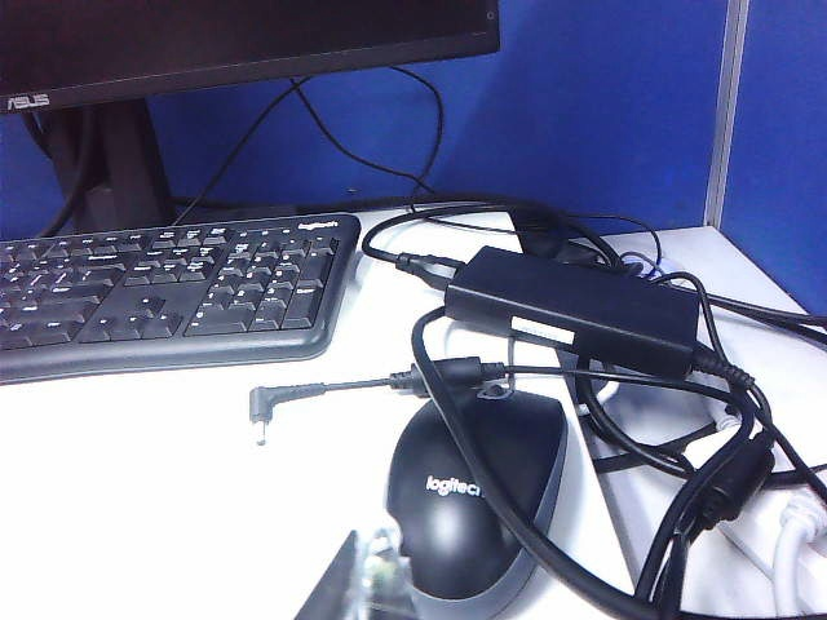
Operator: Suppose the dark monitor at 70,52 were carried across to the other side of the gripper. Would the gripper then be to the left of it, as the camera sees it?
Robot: yes
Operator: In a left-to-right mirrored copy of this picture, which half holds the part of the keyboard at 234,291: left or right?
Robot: right
